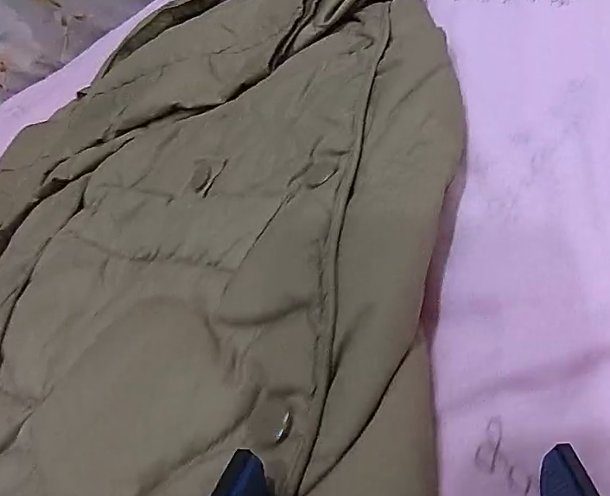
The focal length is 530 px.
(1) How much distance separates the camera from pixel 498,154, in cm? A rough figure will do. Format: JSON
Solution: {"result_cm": 18}
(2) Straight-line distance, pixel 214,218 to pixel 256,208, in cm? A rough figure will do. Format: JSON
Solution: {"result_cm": 2}
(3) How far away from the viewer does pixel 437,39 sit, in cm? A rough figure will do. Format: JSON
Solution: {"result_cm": 23}
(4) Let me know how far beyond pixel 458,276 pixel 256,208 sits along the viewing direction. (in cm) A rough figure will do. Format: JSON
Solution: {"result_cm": 4}
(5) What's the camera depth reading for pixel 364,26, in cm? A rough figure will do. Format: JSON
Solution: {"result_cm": 26}
